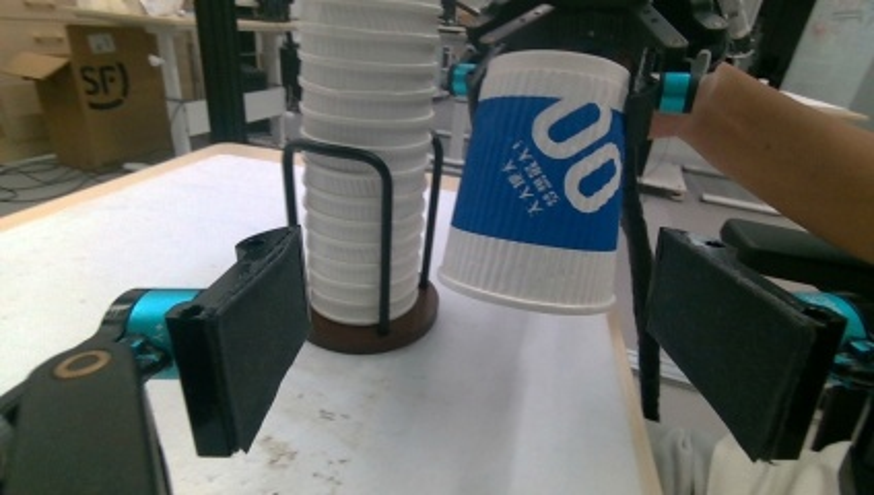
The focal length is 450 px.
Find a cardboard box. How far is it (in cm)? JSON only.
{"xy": [97, 83], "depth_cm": 203.9}
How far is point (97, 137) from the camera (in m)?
2.102
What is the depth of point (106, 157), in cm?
216.2
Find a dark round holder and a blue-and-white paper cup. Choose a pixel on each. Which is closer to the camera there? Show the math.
Dark round holder: at (351, 339), depth ≈ 28.2 cm
Blue-and-white paper cup: at (528, 258), depth ≈ 15.9 cm
Compare the depths: 15.9 < 28.2
Answer: blue-and-white paper cup
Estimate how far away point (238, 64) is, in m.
1.311
